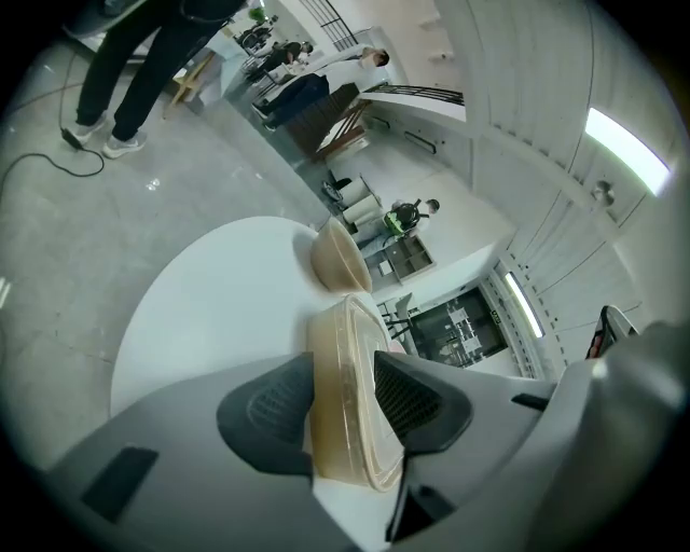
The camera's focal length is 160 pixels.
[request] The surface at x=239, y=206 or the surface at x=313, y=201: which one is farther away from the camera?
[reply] the surface at x=313, y=201
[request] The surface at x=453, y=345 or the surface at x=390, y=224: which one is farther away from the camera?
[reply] the surface at x=453, y=345
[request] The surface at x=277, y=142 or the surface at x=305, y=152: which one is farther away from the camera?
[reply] the surface at x=305, y=152
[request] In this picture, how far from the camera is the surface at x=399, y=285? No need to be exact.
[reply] about 2.6m
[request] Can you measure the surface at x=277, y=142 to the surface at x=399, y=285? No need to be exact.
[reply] about 2.7m
